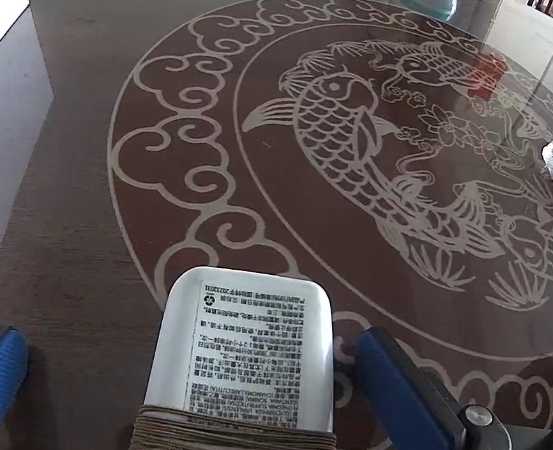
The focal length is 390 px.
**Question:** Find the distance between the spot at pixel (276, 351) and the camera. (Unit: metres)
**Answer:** 0.099 m

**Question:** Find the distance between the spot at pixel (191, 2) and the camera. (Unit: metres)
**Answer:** 0.244 m

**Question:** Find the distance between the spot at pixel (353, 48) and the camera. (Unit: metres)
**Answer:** 0.235 m

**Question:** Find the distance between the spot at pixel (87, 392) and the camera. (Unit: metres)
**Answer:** 0.100 m

